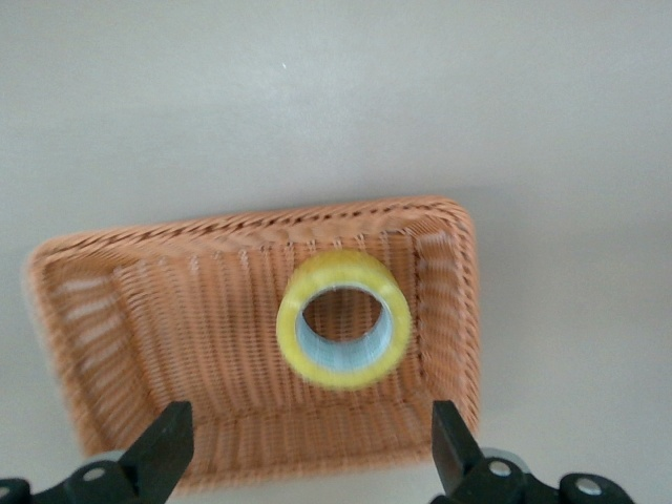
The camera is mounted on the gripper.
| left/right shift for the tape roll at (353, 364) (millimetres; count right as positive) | 22 |
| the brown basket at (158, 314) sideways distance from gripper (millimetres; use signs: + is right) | -158 |
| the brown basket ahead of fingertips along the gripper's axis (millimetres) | 211 |
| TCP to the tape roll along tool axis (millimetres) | 179 |
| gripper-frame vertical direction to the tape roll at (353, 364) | down |
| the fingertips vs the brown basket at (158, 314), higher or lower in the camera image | lower |
